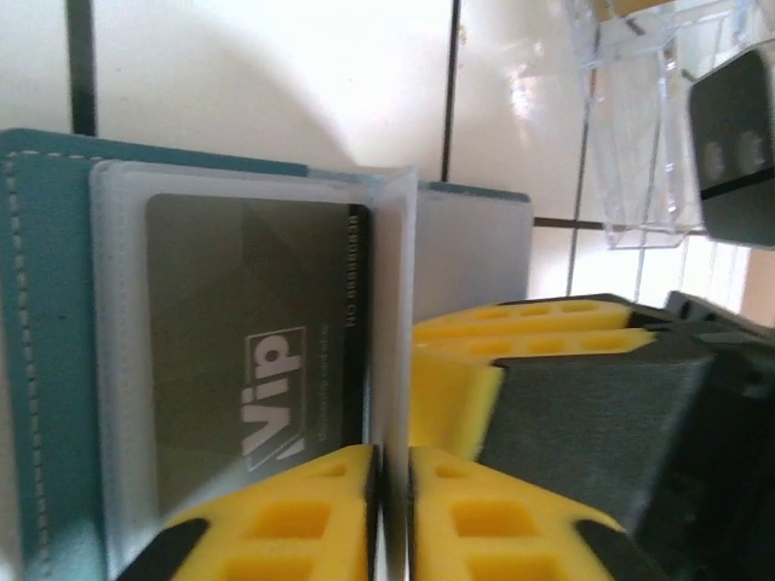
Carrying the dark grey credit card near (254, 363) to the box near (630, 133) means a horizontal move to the right in the frame.
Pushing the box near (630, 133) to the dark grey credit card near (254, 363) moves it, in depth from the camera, closer
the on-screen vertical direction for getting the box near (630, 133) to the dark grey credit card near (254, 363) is down
